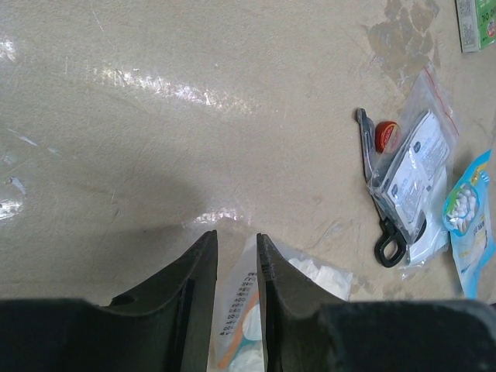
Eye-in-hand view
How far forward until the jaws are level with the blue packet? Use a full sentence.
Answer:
The remaining forward travel before the fingers are even with the blue packet is 10 cm.
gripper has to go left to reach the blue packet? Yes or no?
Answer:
No
